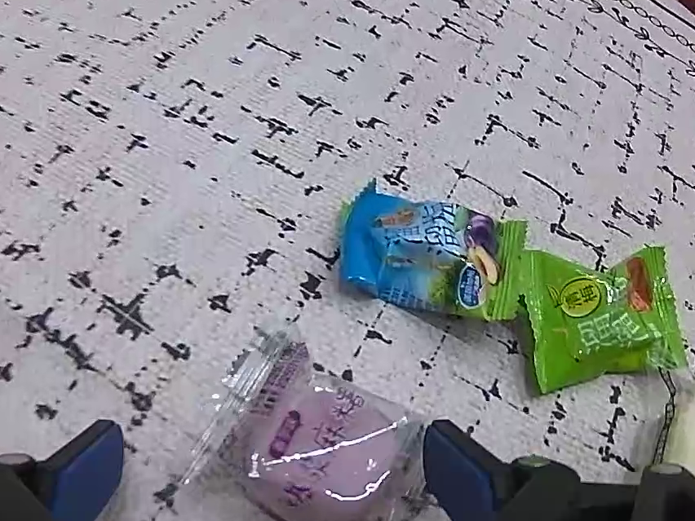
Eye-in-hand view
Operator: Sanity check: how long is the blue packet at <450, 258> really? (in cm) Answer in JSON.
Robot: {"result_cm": 5.8}
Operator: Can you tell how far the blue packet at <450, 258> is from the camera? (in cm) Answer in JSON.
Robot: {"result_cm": 18.0}
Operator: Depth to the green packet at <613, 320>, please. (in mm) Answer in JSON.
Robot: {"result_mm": 172}
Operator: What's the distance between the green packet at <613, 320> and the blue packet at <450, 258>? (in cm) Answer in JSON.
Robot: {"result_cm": 5.8}
